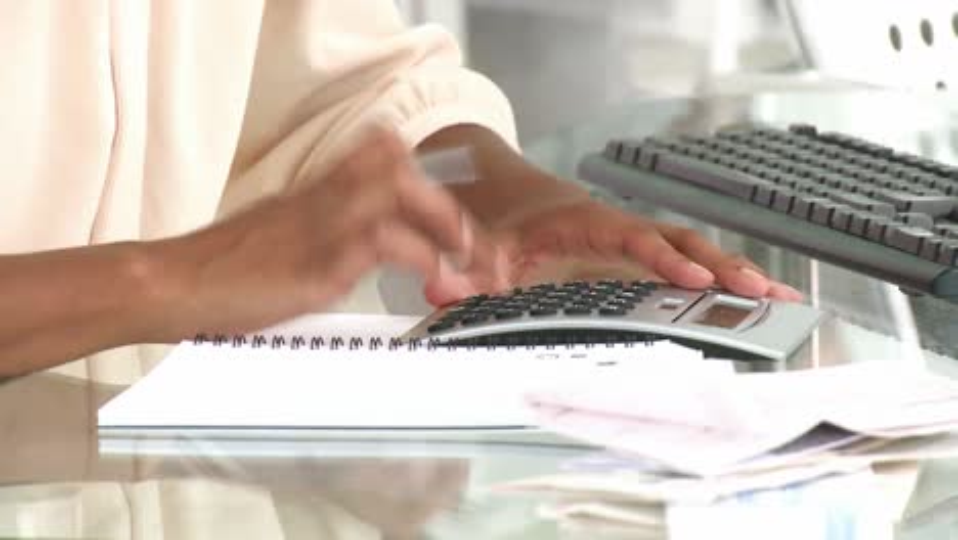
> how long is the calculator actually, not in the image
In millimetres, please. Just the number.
153
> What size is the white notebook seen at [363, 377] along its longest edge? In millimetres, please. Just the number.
220
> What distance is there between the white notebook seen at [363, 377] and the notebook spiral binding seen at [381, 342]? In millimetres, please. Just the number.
61
